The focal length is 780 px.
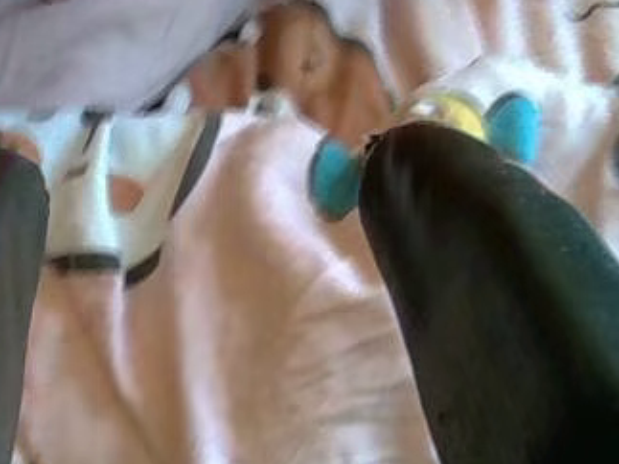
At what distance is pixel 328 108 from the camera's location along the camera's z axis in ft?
1.579

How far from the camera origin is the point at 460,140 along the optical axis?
3.59 inches

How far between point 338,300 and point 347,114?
193mm

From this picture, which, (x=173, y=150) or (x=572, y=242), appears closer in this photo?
(x=572, y=242)

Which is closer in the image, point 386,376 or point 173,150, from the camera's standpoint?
point 386,376

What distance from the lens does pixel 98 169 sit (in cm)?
37.2

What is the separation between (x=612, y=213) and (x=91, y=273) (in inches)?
9.48

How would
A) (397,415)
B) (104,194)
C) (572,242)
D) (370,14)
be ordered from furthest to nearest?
(370,14) → (104,194) → (397,415) → (572,242)

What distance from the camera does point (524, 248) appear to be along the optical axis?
0.230 feet

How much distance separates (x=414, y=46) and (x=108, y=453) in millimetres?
339

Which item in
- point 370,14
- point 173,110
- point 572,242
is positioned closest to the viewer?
point 572,242

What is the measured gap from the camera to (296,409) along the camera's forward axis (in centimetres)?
30.4

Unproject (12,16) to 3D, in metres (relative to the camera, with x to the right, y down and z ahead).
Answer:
(-0.171, -0.125, 0.427)

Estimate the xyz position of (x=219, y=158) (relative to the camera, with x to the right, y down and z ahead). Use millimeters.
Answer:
(-46, -37, 382)

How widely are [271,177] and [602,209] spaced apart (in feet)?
0.501

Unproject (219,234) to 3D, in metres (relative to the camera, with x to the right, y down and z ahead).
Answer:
(-0.042, 0.002, 0.349)

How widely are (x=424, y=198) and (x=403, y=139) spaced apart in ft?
0.042

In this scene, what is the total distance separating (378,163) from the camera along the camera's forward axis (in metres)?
0.102

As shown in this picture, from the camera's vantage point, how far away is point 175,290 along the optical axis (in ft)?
1.105

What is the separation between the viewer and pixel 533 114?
387 millimetres

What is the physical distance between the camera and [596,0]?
23.42 inches

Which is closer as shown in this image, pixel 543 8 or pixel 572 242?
pixel 572 242

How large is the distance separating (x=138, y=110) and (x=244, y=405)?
0.209 meters
